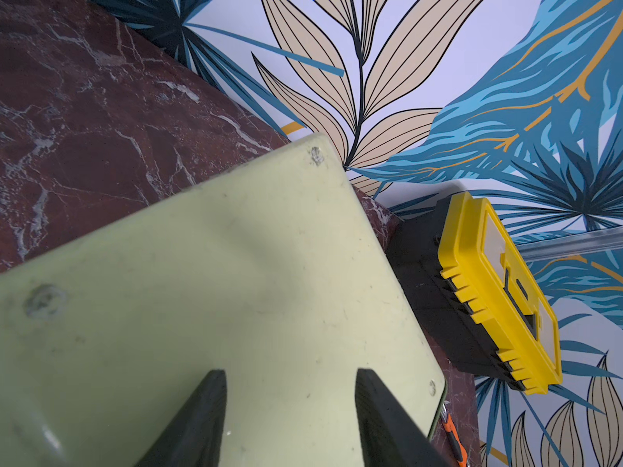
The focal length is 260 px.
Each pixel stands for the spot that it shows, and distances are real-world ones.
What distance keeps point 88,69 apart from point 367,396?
0.42 m

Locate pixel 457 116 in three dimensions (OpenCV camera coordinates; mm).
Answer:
(222, -168, 422)

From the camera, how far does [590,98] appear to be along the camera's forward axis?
15.07 inches

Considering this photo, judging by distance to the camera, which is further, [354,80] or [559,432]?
[559,432]

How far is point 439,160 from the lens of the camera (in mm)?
506

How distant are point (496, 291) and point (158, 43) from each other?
61.6cm

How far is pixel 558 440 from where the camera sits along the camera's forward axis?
1.941 feet

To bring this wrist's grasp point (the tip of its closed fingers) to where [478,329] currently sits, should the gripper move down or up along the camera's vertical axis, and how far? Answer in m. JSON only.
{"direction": "down", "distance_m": 0.109}

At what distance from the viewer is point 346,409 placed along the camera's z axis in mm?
133

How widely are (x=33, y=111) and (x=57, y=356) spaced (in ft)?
1.06

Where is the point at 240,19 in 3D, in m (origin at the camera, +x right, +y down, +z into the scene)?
(-0.091, -0.253, 0.321)

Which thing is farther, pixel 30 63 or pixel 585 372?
pixel 585 372

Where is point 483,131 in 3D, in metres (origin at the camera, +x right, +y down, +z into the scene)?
(0.270, -0.153, 0.441)

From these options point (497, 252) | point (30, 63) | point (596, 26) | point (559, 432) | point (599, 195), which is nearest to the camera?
point (30, 63)

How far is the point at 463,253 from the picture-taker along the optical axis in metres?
0.42

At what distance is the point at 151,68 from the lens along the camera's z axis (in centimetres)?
34.0

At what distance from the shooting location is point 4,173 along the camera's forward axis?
0.23m

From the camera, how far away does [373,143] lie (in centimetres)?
48.1

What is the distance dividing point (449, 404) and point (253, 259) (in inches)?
26.41

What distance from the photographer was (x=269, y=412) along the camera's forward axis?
0.349ft

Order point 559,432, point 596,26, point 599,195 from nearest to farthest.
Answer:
point 596,26 < point 599,195 < point 559,432

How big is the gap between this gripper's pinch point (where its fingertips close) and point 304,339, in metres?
0.03

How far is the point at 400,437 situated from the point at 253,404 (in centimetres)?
6.0

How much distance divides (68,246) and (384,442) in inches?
4.12

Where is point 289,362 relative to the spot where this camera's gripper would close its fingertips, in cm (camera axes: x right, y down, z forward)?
(-0.2, 0.4, 2.2)

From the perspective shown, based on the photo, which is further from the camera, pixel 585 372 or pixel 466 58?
pixel 585 372

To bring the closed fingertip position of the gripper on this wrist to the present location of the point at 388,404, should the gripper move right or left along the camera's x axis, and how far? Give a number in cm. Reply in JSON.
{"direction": "right", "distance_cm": 2.9}
